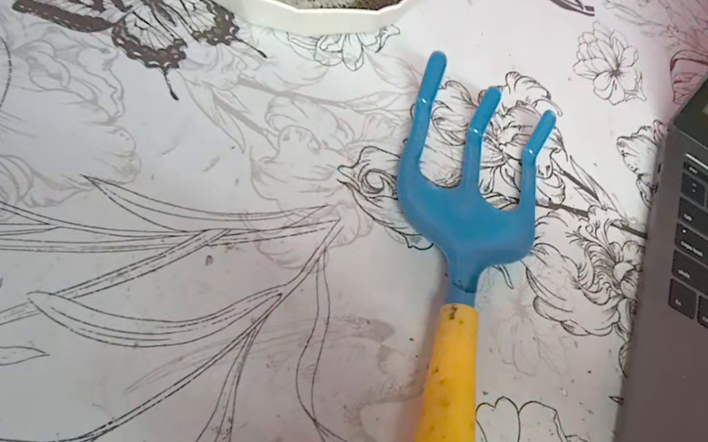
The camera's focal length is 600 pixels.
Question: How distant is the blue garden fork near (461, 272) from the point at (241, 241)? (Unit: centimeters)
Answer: 9.0 centimeters.

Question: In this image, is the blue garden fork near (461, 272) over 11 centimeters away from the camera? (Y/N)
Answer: Y.

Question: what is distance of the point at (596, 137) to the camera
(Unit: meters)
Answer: 0.336 meters.

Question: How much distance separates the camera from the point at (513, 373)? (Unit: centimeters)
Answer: 25.4 centimeters.

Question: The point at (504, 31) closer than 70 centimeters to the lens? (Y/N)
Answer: Y.

